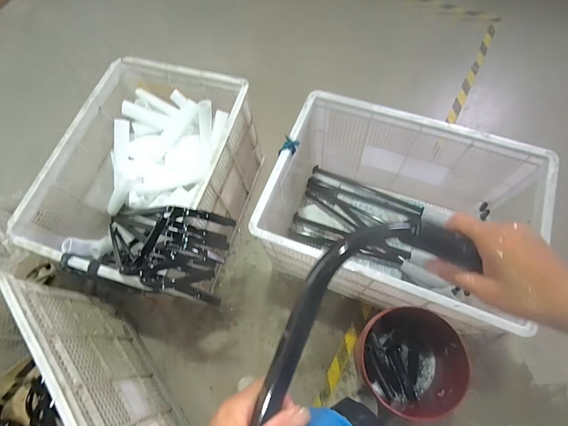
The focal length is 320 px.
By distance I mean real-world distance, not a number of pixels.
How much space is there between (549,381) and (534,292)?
1424mm

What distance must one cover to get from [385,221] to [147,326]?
1.147m

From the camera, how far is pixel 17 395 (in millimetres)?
1244

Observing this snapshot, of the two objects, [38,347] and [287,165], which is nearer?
[38,347]

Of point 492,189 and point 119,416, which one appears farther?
point 492,189

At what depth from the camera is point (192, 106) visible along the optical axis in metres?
1.369

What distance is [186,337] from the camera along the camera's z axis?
1.386 metres

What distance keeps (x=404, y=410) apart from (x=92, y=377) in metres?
0.977

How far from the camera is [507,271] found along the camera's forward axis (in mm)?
271

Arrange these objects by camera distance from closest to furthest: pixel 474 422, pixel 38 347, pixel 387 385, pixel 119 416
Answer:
pixel 38 347 → pixel 119 416 → pixel 387 385 → pixel 474 422

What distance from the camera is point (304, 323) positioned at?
26.0 centimetres

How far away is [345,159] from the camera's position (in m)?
1.444

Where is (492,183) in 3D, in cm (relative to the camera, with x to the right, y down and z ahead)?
(78.9, -11.3, 121.6)

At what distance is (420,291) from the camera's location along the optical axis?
0.862 metres

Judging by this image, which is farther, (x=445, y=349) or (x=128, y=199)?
(x=128, y=199)

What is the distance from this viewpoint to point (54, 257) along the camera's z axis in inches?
39.50

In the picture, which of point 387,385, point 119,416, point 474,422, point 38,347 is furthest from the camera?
point 474,422

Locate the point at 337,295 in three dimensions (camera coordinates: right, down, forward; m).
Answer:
(0.224, 0.347, 1.355)

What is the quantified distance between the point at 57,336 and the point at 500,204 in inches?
60.57

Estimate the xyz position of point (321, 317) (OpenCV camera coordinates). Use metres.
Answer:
(0.159, 0.440, 1.350)

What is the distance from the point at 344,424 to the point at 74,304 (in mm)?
1061

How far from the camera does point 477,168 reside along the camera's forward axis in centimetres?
116.9

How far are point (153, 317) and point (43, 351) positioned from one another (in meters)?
0.609
